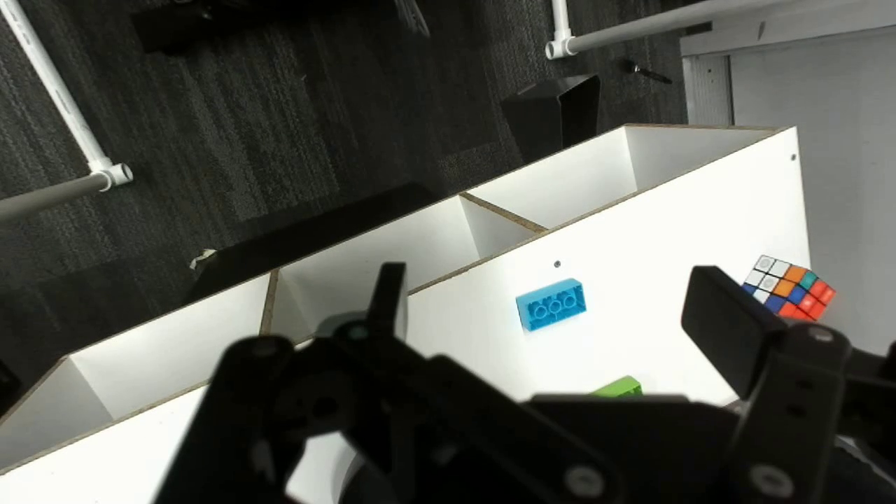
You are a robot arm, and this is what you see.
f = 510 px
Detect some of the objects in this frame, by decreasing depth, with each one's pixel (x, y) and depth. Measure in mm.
- black trash bin: [10, 385], 1152 mm
- black trash bin: [545, 118], 1089 mm
- white pipe frame: [99, 164], 1056 mm
- rubik's cube: [789, 290], 545 mm
- blue toy brick: [543, 307], 508 mm

